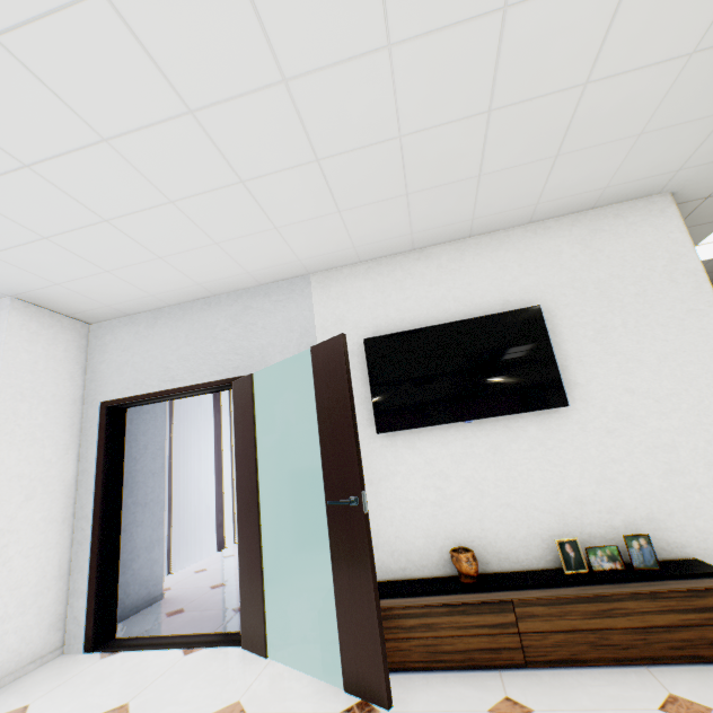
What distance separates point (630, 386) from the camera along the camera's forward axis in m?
2.66

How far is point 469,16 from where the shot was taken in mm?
1543

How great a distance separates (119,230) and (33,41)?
1233 millimetres

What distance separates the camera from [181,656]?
2.75 meters

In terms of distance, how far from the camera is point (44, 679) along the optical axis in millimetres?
2667

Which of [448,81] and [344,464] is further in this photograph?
[344,464]

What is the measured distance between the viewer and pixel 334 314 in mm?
3307

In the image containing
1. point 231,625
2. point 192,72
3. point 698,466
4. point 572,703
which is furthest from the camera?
point 231,625

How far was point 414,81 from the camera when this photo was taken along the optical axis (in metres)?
1.79

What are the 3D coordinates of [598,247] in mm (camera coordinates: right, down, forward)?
(1976, -892, 2946)

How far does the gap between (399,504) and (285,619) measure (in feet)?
4.06

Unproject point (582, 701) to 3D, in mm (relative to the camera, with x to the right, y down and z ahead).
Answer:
(1093, 1665, 1753)

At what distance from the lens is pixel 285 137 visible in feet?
6.54

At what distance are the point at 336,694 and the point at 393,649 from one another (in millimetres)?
389

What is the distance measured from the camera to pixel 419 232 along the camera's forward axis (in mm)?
3037

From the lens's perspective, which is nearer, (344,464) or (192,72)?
(192,72)

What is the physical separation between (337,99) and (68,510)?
13.2 ft

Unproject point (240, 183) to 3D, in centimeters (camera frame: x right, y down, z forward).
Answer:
(-73, -109, 227)

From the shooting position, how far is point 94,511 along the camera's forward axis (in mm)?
3321

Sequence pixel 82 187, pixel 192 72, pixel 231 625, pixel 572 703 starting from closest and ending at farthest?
1. pixel 192 72
2. pixel 572 703
3. pixel 82 187
4. pixel 231 625

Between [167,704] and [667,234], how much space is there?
4.77 metres

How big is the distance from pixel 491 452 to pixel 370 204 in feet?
6.76
